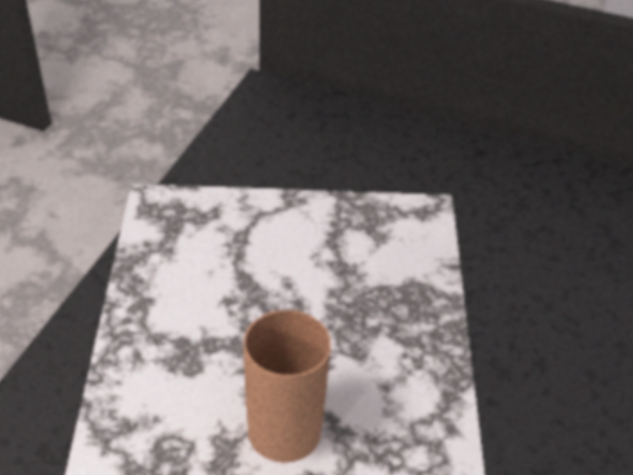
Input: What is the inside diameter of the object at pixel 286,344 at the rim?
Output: about 60 millimeters
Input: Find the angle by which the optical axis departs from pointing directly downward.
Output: about 47 deg
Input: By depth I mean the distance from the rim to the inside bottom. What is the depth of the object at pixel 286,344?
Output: about 109 millimeters
